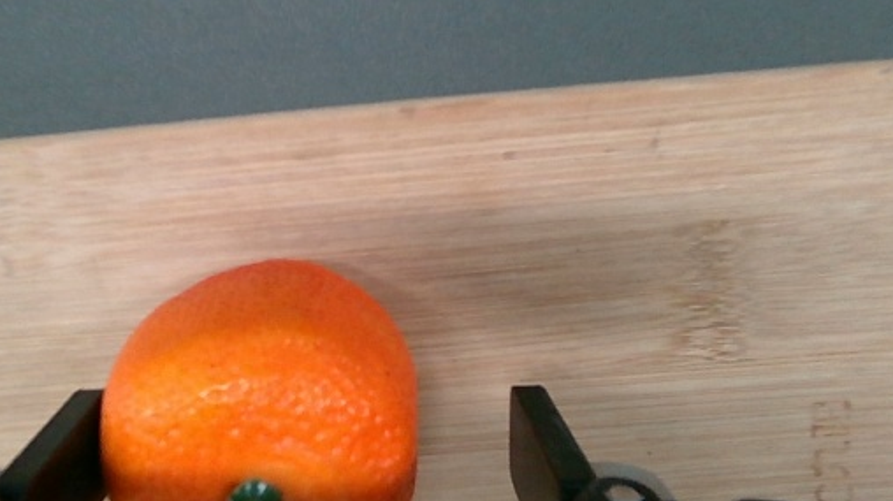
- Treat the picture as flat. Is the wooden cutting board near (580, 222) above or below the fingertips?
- above
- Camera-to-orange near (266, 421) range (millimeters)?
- 119 millimeters
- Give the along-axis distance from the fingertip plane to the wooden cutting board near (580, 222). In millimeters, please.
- 9 millimeters
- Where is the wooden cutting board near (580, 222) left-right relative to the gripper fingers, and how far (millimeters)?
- right by 66 millimeters
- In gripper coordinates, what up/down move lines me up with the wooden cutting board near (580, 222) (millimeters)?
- up by 50 millimeters
